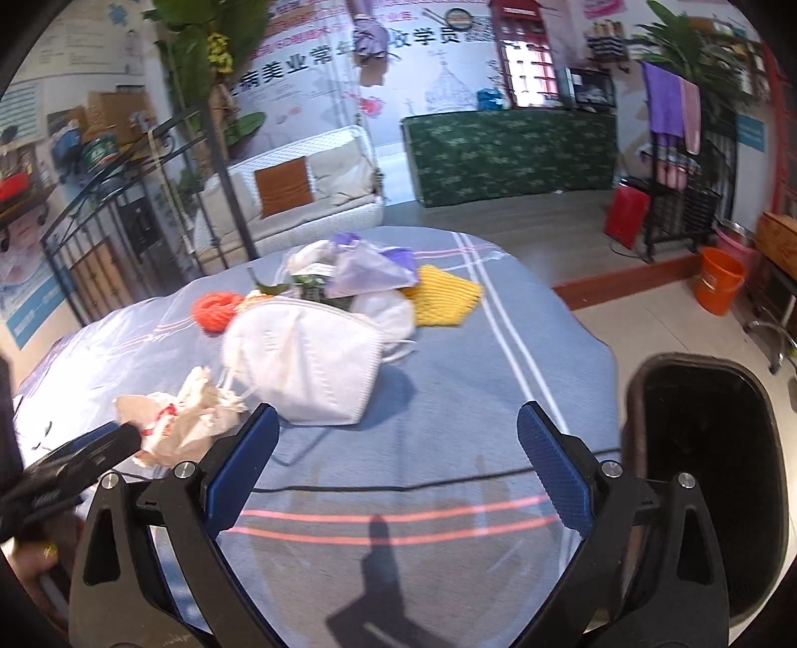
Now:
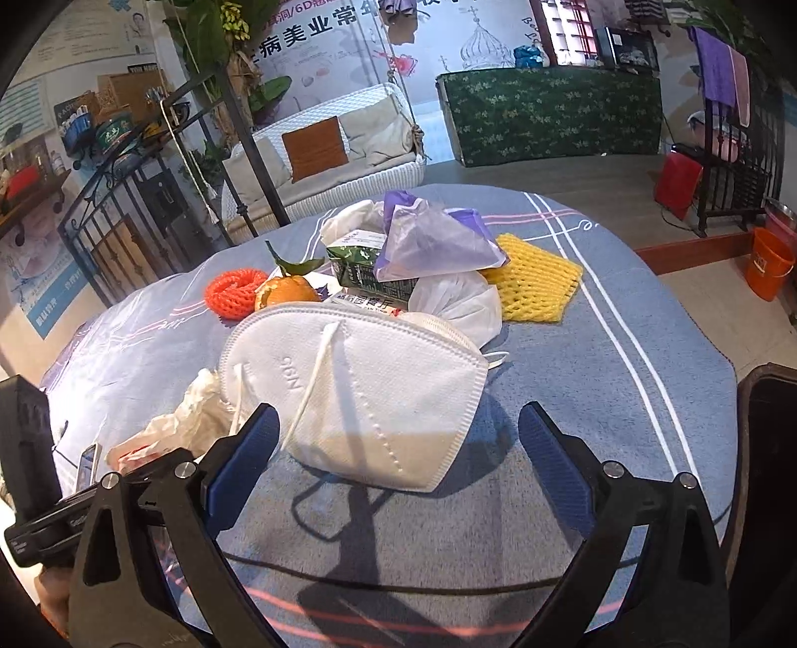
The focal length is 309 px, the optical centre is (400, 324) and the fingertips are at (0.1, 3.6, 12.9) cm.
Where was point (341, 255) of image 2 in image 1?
[303, 281]
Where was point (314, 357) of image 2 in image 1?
[284, 330]
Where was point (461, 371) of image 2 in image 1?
[371, 338]
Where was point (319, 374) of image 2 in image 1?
[287, 340]
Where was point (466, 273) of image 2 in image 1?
[388, 291]
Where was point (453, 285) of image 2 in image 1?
[380, 300]
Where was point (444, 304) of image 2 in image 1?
[373, 313]
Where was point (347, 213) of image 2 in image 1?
[309, 250]
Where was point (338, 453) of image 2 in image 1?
[296, 392]
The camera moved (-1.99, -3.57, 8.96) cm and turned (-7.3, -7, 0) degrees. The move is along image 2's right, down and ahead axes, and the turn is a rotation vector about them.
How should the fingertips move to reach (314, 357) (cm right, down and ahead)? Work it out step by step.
In image 1: (284, 330)
Lens distortion: small
With the camera's turn undone = (284, 330) rotated by (7.3, 7, 0) degrees = (325, 291)
Disparity in y = 291 - 357 = -66 px
Pixels from centre = 291 - 324 = -33 px
Depth = (focal length * move down - pixels from centre * move ahead) / disparity = (309 * (-3.57) - (-33) * 8.96) / (-66) = (-1103.13 - (-295.68)) / (-66) = -807.45 / (-66) = 12.2 cm
Right of the camera = (x - centre x) * depth / focal length = (314 - 400) * 12.2 / 309 = -3.4 cm
Down from the camera = (y - centre y) * depth / focal length = (357 - 324) * 12.2 / 309 = 1.3 cm
From the fingertips = (right, down, depth) - fingertips = (-3.4, 1.3, 12.2) - (0.1, 3.6, 12.9) = (-3.5, -2.3, -0.7) cm
Would the fingertips close on that exact spot? no
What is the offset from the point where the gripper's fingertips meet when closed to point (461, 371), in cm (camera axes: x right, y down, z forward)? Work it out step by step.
In image 1: (371, 338)
Lens distortion: small
With the camera's turn undone = (371, 338) rotated by (7.3, 7, 0) degrees = (409, 299)
Disparity in y = 299 - 371 = -72 px
Pixels from centre = 299 - 324 = -25 px
Depth = (focal length * move down - pixels from centre * move ahead) / disparity = (309 * (-3.57) - (-25) * 8.96) / (-72) = (-1103.13 - (-224)) / (-72) = -879.13 / (-72) = 12.2 cm
Right of the camera = (x - centre x) * depth / focal length = (461 - 400) * 12.2 / 309 = 2.4 cm
Down from the camera = (y - centre y) * depth / focal length = (371 - 324) * 12.2 / 309 = 1.9 cm
From the fingertips = (right, down, depth) - fingertips = (2.4, 1.9, 12.2) - (0.1, 3.6, 12.9) = (2.3, -1.7, -0.7) cm
Would the fingertips close on that exact spot? no
